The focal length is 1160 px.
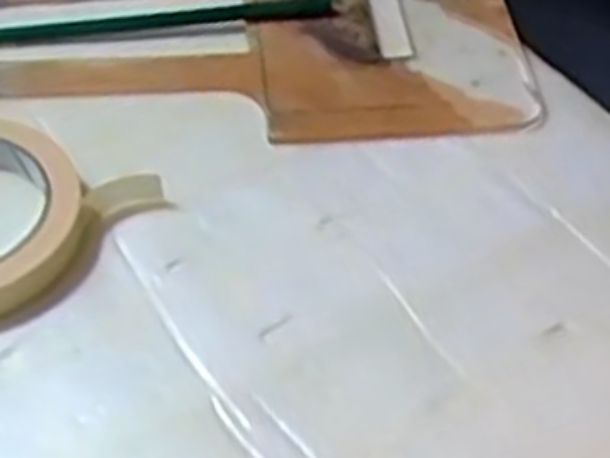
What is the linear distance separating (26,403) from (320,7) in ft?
0.795

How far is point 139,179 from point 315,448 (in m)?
0.133

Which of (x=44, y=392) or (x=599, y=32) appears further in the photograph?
(x=599, y=32)

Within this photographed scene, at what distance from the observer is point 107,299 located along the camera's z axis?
428 millimetres

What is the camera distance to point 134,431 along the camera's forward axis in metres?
0.389

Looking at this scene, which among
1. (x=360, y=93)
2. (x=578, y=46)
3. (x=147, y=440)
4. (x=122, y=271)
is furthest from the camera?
(x=578, y=46)

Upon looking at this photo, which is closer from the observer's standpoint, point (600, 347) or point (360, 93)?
point (600, 347)

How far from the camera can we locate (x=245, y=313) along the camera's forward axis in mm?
427

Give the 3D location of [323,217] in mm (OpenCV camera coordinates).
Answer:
(7, -5, 463)

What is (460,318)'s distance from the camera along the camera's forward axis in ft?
1.409

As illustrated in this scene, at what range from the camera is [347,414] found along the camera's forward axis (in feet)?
1.305

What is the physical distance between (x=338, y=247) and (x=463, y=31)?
14.5 cm

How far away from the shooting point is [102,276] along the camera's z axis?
437 mm

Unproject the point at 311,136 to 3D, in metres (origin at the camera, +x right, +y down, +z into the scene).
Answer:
(0.003, -0.039, 0.492)

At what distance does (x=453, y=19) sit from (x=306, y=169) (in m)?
0.120

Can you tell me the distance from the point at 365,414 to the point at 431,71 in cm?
18.5

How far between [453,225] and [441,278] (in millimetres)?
29

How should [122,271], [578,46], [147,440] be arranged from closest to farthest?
[147,440] → [122,271] → [578,46]

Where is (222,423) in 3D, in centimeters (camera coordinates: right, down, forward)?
(-2.8, 6.6, 39.4)

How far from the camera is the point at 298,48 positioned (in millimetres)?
526

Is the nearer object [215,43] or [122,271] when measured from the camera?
[122,271]

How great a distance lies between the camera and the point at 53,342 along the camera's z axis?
415 millimetres

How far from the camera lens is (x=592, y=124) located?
502mm
